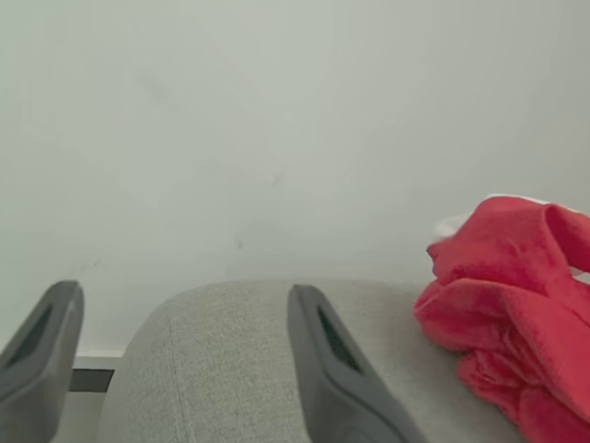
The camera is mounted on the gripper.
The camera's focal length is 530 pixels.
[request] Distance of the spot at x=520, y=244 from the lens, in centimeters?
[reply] 28.4 cm
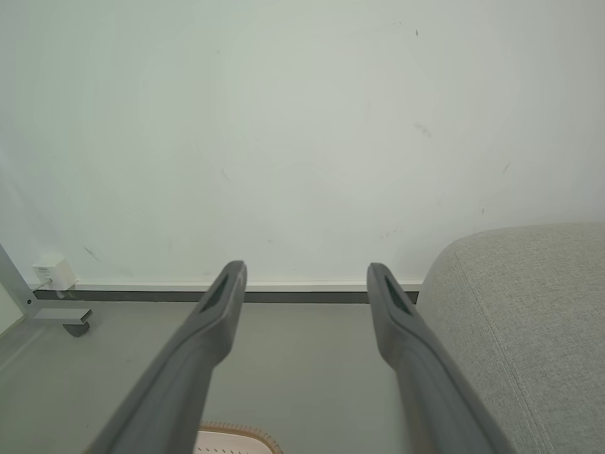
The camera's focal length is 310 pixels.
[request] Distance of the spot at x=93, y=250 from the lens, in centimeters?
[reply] 88.8 cm
